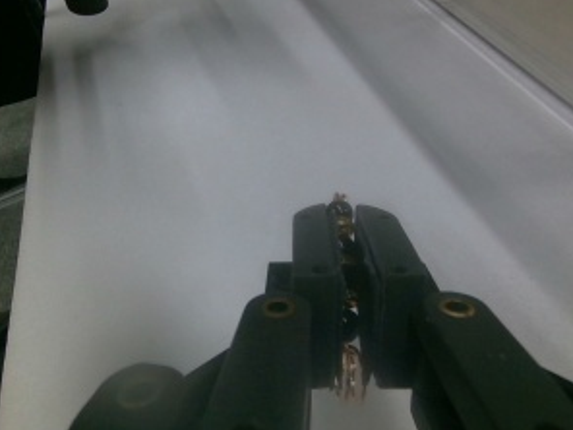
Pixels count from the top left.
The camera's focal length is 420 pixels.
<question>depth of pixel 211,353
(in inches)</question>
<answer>5.4 inches</answer>
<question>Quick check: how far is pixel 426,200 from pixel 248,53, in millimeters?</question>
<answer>140 millimeters</answer>
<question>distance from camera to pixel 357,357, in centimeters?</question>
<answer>8.2 centimeters</answer>
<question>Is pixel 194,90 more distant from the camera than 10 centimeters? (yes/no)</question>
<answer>yes</answer>
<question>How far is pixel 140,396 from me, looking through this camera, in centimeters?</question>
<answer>5.3 centimeters</answer>
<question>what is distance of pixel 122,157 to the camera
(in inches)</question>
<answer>8.0 inches</answer>
